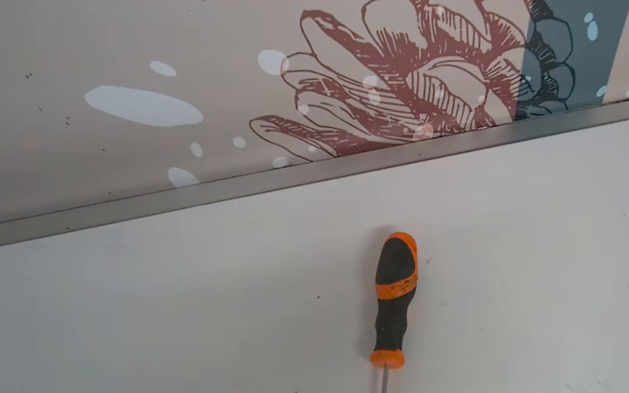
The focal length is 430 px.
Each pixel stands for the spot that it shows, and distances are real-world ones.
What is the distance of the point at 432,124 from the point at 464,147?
34 millimetres

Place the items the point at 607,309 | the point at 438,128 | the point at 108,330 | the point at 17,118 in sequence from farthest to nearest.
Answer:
the point at 438,128 > the point at 17,118 > the point at 108,330 > the point at 607,309

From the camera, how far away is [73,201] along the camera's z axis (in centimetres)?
39.0

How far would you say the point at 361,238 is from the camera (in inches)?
11.92

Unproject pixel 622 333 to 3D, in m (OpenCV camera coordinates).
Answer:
(0.188, 0.077, 0.224)

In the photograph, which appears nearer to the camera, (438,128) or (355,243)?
(355,243)

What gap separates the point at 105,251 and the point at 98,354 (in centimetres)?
7.0

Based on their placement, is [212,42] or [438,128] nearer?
[212,42]

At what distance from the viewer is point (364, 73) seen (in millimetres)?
336

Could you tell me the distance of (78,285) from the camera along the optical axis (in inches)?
12.63

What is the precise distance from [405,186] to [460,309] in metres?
0.101

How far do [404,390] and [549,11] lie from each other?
0.276 metres

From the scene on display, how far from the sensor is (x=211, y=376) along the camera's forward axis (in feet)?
0.869

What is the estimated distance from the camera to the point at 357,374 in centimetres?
24.6

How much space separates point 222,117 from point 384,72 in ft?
0.399

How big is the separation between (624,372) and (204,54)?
0.321m

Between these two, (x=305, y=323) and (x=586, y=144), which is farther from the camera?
(x=586, y=144)

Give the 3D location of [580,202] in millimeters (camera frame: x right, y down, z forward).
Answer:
(194, 2, 285)

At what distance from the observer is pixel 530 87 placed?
1.155ft

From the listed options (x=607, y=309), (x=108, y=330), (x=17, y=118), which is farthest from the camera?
(x=17, y=118)

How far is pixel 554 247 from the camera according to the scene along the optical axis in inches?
10.55

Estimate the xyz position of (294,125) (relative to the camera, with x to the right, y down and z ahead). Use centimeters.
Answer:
(-1.2, -4.9, 36.1)

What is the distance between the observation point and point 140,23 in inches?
11.96
